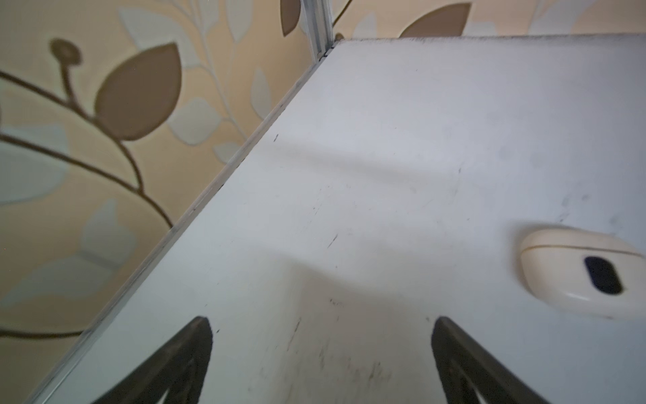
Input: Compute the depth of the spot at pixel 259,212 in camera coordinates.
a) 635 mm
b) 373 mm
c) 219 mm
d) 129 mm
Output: c
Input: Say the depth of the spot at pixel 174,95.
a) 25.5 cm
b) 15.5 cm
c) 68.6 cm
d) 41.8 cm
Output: a
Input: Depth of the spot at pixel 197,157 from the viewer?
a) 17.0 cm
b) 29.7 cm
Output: b
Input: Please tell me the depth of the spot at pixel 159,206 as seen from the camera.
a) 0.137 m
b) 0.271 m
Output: b
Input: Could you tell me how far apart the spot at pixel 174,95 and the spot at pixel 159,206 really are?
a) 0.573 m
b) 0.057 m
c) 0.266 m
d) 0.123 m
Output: d
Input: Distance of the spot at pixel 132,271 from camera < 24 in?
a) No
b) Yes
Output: b
